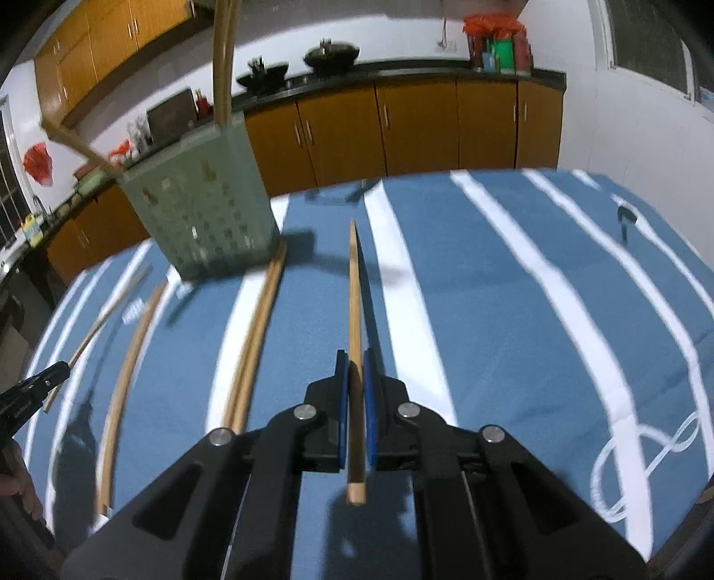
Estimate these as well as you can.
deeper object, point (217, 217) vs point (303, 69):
point (303, 69)
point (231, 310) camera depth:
23.3cm
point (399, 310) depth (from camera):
20.4cm
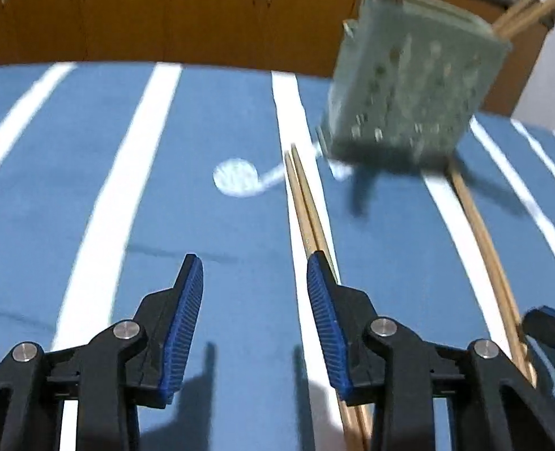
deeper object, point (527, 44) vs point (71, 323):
point (527, 44)
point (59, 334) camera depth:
15.6cm
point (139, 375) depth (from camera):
6.8cm
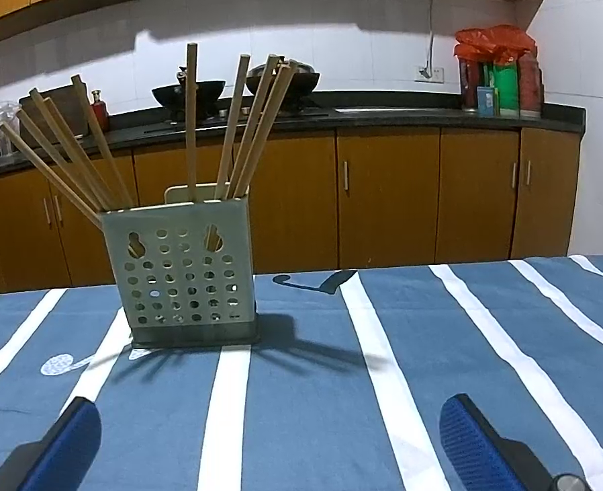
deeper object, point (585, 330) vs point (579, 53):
point (579, 53)
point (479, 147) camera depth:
156.9cm
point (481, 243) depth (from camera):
171.8cm
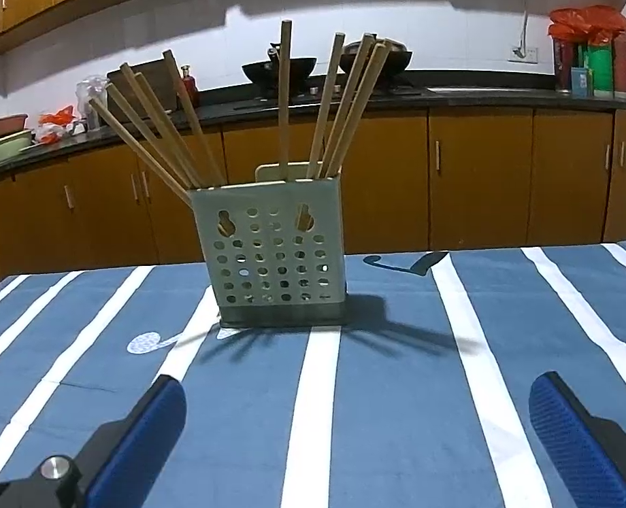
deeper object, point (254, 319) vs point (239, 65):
point (239, 65)
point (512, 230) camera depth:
157.8cm
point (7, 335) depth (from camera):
42.4cm
